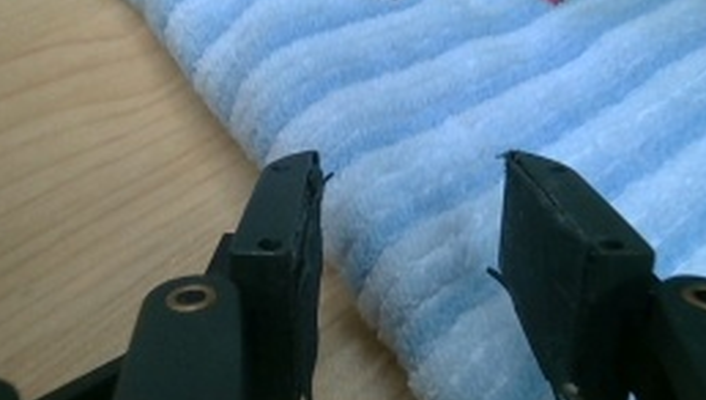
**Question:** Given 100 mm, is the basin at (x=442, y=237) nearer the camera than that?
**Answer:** I can't answer that: there isn't a basin in the photo.

**Question:** Say the depth of the point at (x=250, y=45).
**Answer:** That's 145 mm.

**Question:** Any towel in view?
**Answer:** yep

